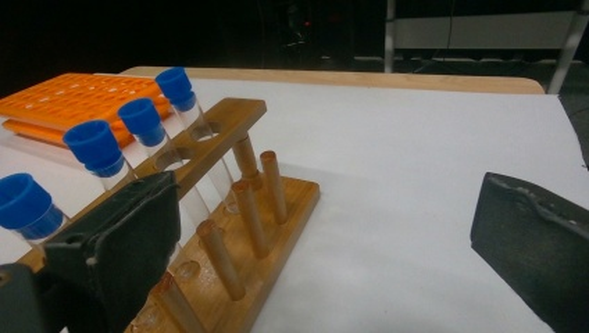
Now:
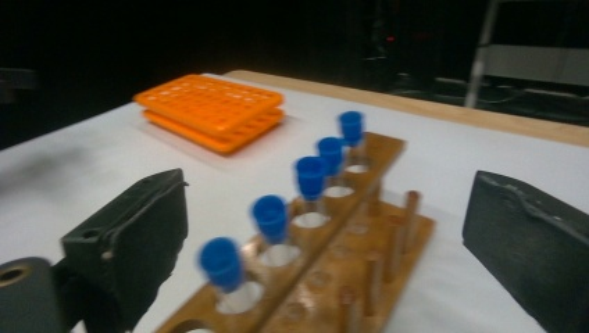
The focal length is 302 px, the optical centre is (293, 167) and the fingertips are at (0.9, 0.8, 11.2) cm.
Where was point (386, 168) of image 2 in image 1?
[239, 132]
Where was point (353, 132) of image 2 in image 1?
[176, 91]
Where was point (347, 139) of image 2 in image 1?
[174, 101]
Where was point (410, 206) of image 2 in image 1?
[268, 168]
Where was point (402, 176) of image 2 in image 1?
[293, 146]
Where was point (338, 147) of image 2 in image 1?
[144, 107]
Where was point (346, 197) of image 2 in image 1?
[182, 168]
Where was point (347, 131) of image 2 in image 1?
[167, 89]
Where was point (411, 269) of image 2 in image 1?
[291, 238]
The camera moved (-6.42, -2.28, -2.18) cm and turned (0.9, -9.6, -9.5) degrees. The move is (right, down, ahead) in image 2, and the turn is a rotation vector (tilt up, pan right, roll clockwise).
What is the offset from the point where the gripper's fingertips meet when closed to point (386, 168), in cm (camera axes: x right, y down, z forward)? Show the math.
In image 1: (239, 132)
Lens distortion: small
Corrected for the turn = (239, 132) rotated by (-0.9, 9.6, 9.5) degrees = (296, 133)
Parallax in x = 296 - 386 = -90 px
Pixels from centre = 296 - 293 = 3 px
Depth = (focal length × move right - pixels from centre × move ahead) / parallax = (302 × (-6.42) - 3 × (-2.18)) / (-90) = (-1938.84 - (-6.54)) / (-90) = -1932.3 / (-90) = 21.5 cm
Right of the camera = (x - centre x) × depth / focal length = (386 - 293) × 21.5 / 302 = 6.6 cm
Down from the camera = (y - centre y) × depth / focal length = (168 - 167) × 21.5 / 302 = 0.1 cm
From the fingertips = (right, down, depth) - fingertips = (6.6, 0.1, 21.5) - (0.9, 0.8, 11.2) = (5.7, -0.7, 10.3) cm
Between the fingers? no
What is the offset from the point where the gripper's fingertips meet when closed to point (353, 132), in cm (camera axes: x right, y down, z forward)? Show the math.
In image 1: (176, 91)
Lens distortion: small
Corrected for the turn = (176, 91) rotated by (-0.9, 9.6, 9.5) degrees = (244, 86)
Parallax in x = 244 - 353 = -109 px
Pixels from centre = 244 - 293 = -49 px
Depth = (focal length × move right - pixels from centre × move ahead) / parallax = (302 × (-6.42) - (-49) × (-2.18)) / (-109) = (-1938.84 - 106.82) / (-109) = -2045.66 / (-109) = 18.8 cm
Right of the camera = (x - centre x) × depth / focal length = (353 - 293) × 18.8 / 302 = 3.7 cm
Down from the camera = (y - centre y) × depth / focal length = (132 - 167) × 18.8 / 302 = -2.2 cm
From the fingertips = (right, down, depth) - fingertips = (3.7, -2.2, 18.8) - (0.9, 0.8, 11.2) = (2.8, -3.0, 7.6) cm
Between the fingers? no
